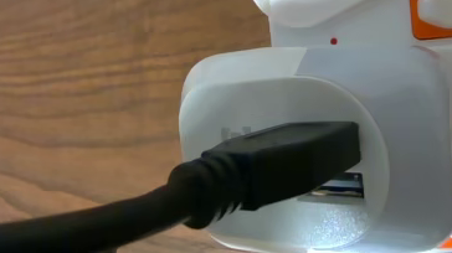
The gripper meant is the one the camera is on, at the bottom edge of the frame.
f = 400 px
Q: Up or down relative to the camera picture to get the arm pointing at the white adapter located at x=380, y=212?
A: Up
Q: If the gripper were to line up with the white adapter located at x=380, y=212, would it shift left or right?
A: Right
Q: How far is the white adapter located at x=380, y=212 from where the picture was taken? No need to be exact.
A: 8 centimetres
